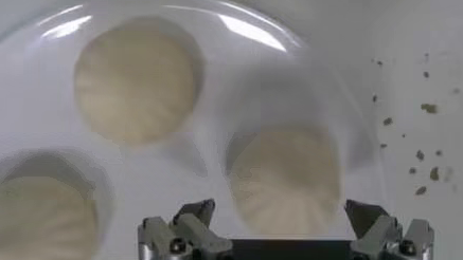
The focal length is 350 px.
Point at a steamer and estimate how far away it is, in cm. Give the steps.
Position in the image: (285, 178)
Edges: (228, 179), (340, 179)
Apparent span = 340 - 228 = 112 px
Real span ≈ 8.7 cm
Depth = focal length × real span / apparent span = 350 × 8.7 / 112 = 27.2 cm
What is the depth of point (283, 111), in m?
0.274
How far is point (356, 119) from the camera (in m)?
0.275
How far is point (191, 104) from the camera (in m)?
0.262
